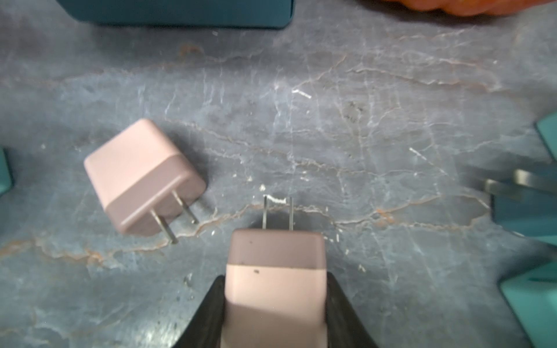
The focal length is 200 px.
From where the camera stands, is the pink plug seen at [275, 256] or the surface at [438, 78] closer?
The pink plug seen at [275, 256] is nearer the lens.

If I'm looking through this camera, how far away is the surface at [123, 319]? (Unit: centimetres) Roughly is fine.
Around 10 cm.

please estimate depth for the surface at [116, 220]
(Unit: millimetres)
87 mm, roughly.

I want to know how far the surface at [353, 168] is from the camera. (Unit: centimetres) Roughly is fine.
About 12 cm from the camera.

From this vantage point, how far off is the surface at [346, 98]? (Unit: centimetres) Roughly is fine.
The surface at [346, 98] sits about 14 cm away.

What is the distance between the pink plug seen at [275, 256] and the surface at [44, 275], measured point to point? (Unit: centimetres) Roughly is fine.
The distance is about 13 cm.

